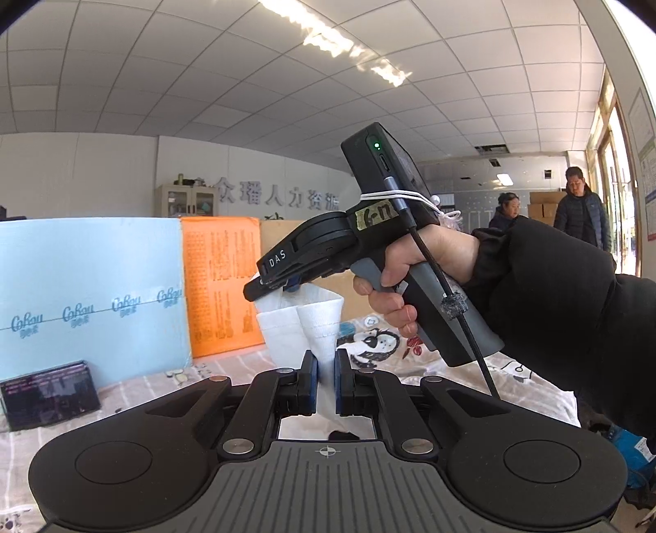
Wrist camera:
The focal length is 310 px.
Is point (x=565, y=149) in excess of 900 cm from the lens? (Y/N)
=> N
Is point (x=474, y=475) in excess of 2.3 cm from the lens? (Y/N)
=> Y
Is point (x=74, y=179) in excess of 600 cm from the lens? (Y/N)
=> N
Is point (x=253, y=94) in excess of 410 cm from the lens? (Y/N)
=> N
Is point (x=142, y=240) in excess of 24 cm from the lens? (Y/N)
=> Y
